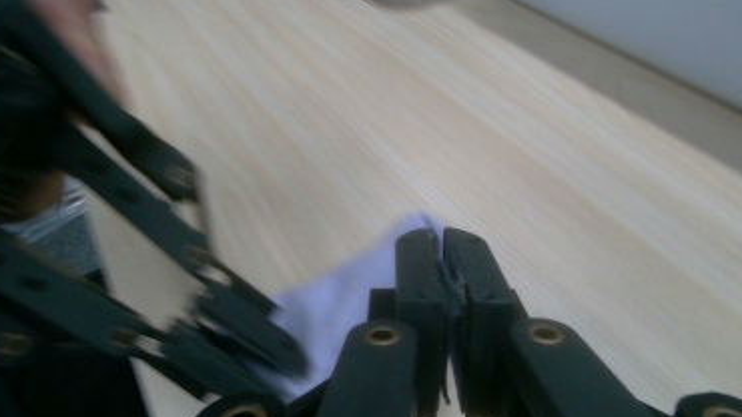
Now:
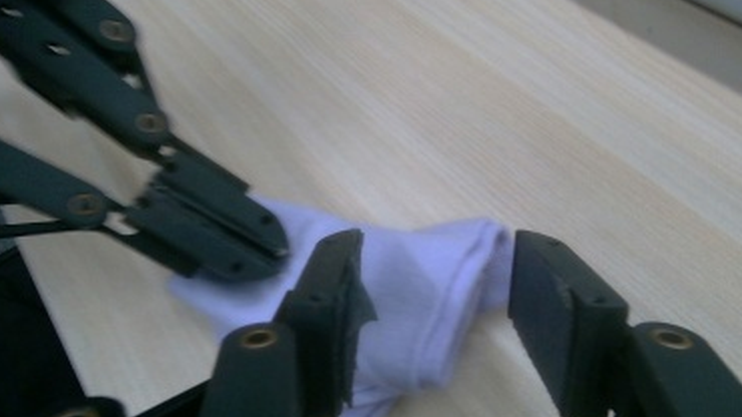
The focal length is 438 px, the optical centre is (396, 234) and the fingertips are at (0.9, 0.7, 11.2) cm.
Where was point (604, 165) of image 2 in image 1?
[604, 227]
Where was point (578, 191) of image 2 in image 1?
[578, 249]
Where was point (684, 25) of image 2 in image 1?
[684, 107]
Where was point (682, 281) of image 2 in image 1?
[671, 333]
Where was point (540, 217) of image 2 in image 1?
[543, 271]
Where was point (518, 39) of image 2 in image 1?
[532, 115]
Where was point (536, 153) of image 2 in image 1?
[542, 214]
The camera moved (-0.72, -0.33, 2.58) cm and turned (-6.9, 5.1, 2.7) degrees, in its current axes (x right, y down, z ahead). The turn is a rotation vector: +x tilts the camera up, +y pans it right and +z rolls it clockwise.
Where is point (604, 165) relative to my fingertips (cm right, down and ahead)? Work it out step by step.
In image 1: (604, 227)
Lens distortion: small
Corrected for the turn = (604, 227) rotated by (6.9, -5.1, -2.7) degrees = (558, 166)
Disparity in x = 558 − 604 = -46 px
Pixels from centre = 558 − 396 = 162 px
Depth = (focal length × move right − pixels from centre × move ahead) ÷ disparity = (438 × (-0.72) − 162 × 2.58) ÷ (-46) = (-315.36 − 417.96) ÷ (-46) = -733.32 ÷ (-46) = 15.9 cm
Right of the camera = (x − centre x) × depth ÷ focal length = (604 − 396) × 15.9 ÷ 438 = 7.6 cm
Down from the camera = (y − centre y) × depth ÷ focal length = (165 − 234) × 15.9 ÷ 438 = -2.5 cm
Offset = (right, down, depth) − fingertips = (7.6, -2.5, 15.9) − (0.9, 0.7, 11.2) = (6.7, -3.2, 4.7) cm
Between the fingers? no
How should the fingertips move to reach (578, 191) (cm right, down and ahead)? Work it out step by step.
In image 1: (578, 249)
Lens distortion: small
Corrected for the turn = (578, 249) rotated by (6.9, -5.1, -2.7) degrees = (534, 189)
Disparity in x = 534 − 578 = -44 px
Pixels from centre = 534 − 396 = 138 px
Depth = (focal length × move right − pixels from centre × move ahead) ÷ disparity = (438 × (-0.72) − 138 × 2.58) ÷ (-44) = (-315.36 − 356.04) ÷ (-44) = -671.4 ÷ (-44) = 15.3 cm
Right of the camera = (x − centre x) × depth ÷ focal length = (578 − 396) × 15.3 ÷ 438 = 6.4 cm
Down from the camera = (y − centre y) × depth ÷ focal length = (191 − 234) × 15.3 ÷ 438 = -1.5 cm
Offset = (right, down, depth) − fingertips = (6.4, -1.5, 15.3) − (0.9, 0.7, 11.2) = (5.5, -2.2, 4.1) cm
Between the fingers? no
